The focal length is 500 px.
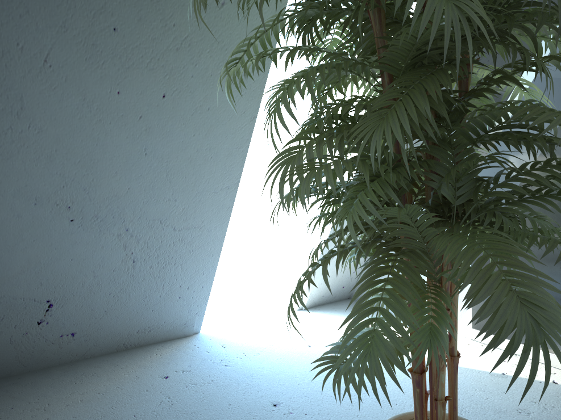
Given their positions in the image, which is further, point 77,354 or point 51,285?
point 77,354

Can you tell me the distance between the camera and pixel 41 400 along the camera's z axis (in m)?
2.18

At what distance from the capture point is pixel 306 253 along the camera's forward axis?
310 centimetres

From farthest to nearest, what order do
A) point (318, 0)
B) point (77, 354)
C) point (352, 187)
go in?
point (77, 354) → point (318, 0) → point (352, 187)

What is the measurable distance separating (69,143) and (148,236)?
1.99ft

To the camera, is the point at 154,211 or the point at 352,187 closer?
the point at 352,187

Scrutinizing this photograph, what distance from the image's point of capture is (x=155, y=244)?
7.57 feet

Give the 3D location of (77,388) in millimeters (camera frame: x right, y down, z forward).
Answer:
(-919, 808, 2283)

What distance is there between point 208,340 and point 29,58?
1.78 m

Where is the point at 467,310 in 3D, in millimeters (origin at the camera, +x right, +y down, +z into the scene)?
(973, 525, 2622)

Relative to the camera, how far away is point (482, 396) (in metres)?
2.01

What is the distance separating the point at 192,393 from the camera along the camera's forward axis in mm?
2174

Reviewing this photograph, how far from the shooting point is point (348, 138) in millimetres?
1033

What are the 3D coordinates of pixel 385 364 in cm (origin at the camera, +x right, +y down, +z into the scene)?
(19, 29, 93)

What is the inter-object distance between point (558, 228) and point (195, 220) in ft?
5.15

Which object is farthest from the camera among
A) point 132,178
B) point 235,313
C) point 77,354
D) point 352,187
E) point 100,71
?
point 235,313

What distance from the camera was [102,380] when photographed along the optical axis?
92.6 inches

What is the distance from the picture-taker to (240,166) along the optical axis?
2.22 metres

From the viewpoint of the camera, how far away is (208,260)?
2552 mm

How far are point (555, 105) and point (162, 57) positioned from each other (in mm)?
1612

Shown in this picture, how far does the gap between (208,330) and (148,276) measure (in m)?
0.70

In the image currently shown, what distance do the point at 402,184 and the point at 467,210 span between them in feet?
0.58

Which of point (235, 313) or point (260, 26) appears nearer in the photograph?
point (260, 26)
